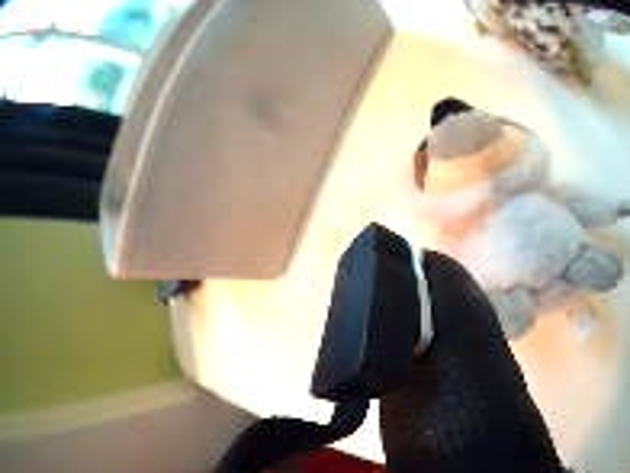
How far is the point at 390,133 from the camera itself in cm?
23.0

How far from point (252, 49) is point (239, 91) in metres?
0.04

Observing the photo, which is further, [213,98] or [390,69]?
[390,69]

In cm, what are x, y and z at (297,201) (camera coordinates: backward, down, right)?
(-24.5, -3.5, -1.7)

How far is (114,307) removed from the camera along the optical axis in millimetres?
337

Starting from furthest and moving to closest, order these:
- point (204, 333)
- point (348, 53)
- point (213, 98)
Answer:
point (204, 333) > point (348, 53) > point (213, 98)

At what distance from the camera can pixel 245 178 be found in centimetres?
19.6

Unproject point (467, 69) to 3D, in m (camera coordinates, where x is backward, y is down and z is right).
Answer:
(-0.190, -0.162, 0.144)

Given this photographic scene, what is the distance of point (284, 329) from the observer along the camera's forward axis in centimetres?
26.2

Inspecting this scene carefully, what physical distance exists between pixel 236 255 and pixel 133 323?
0.32m

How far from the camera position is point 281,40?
6.75 inches

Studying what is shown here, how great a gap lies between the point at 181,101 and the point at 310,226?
16.7 centimetres

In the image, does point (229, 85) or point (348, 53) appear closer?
point (229, 85)

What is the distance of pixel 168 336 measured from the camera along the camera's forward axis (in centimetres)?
40.5

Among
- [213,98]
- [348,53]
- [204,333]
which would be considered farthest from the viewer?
[204,333]

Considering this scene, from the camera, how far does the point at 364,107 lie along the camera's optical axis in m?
0.25

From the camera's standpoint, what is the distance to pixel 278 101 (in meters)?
0.19

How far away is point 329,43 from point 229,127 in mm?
130

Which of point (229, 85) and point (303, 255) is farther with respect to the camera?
point (303, 255)

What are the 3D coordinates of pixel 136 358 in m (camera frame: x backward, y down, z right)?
(-0.340, 0.209, -0.314)

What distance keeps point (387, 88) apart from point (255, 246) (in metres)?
0.21

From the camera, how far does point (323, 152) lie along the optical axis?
0.25m

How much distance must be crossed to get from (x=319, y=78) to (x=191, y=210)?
0.16 m
